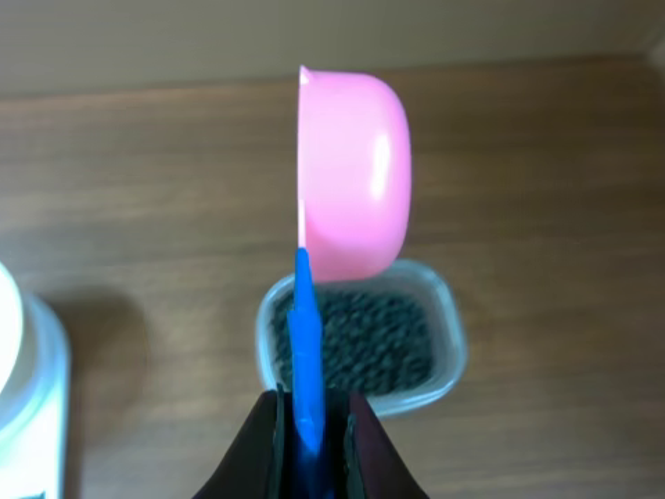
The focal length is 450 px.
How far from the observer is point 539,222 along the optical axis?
19.77 inches

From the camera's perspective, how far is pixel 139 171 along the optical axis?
1.592 ft

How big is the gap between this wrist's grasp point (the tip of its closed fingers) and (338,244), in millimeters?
51

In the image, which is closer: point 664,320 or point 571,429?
point 571,429

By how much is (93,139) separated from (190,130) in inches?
4.28

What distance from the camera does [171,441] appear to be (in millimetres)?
376

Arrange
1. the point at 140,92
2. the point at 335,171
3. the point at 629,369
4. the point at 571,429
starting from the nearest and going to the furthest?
the point at 335,171 → the point at 571,429 → the point at 629,369 → the point at 140,92

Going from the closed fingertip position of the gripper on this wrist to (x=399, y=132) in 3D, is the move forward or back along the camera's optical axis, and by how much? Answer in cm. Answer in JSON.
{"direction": "forward", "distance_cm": 3.8}

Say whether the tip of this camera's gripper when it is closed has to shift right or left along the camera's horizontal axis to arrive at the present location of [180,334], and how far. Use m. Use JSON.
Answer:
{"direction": "left", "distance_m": 0.138}

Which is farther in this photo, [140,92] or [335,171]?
[140,92]

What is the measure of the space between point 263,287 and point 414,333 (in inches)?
5.94

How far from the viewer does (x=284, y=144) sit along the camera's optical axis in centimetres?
51.7

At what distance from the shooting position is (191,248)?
0.45 meters

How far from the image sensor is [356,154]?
128 mm

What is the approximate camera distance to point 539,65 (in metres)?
0.61

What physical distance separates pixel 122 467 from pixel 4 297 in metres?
0.17

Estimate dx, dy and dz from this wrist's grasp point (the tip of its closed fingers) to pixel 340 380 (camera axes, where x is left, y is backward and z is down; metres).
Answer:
(-0.009, -0.257, 0.068)

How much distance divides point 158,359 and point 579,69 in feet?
2.08

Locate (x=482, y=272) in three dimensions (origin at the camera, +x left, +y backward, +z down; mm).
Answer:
(-155, -470, 24)

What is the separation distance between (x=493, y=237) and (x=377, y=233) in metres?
0.39

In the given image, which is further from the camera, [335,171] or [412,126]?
[412,126]

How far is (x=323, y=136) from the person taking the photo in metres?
0.13

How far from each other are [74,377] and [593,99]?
2.225 feet

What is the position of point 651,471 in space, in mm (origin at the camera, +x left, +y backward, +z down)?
(-281, -403, 196)

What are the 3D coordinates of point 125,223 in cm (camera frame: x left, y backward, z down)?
(21.5, -45.7, -2.7)

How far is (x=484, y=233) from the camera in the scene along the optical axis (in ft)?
1.61

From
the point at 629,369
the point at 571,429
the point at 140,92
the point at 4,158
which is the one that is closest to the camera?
the point at 571,429
